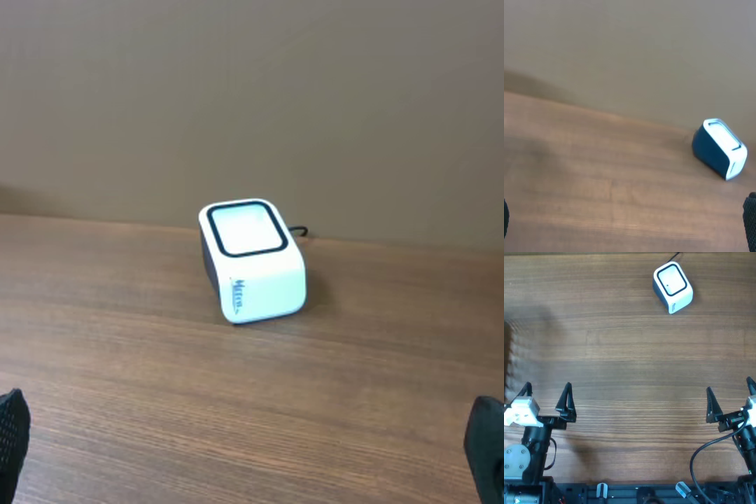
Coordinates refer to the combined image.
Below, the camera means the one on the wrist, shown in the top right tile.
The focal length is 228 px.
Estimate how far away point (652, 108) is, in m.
0.66
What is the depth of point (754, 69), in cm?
62.9
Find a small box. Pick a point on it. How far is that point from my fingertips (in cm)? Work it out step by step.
Where the fingertips would meet: at (623, 206), depth ≈ 9.5 cm
Small box: at (720, 148), depth ≈ 49.0 cm
Forward = object depth − fingertip depth = 49.0 − 9.5 = 39.5 cm
Right of the fingertips ≈ 20.6 cm
Down from the fingertips ≈ 1.5 cm
Straight-line distance = √(forward² + right² + down²) = √(39.5² + 20.6² + 1.5²) = 44.6 cm
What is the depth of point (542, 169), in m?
0.37
